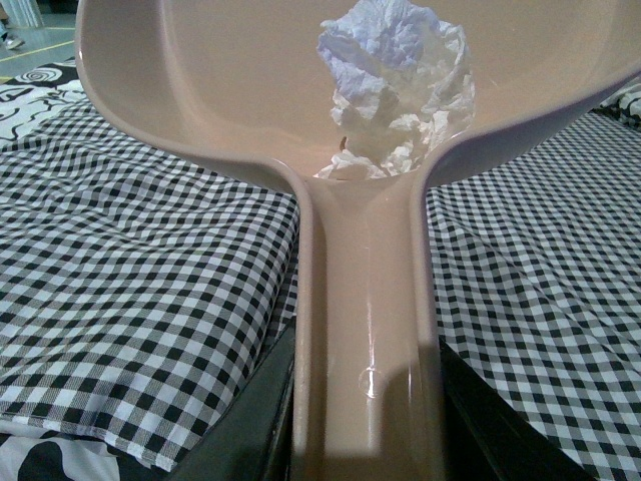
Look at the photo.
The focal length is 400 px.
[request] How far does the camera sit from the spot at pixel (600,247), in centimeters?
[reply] Roughly 56.4 cm from the viewpoint.
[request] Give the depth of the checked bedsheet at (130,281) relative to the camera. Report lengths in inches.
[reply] Its depth is about 14.4 in.
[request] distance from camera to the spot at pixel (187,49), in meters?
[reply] 0.202 m.
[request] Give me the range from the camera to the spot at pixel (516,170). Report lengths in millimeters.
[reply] 774 mm or so.
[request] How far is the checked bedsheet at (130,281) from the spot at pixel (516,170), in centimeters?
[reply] They're about 71.3 cm apart.
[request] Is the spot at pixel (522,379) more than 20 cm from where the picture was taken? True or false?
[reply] true
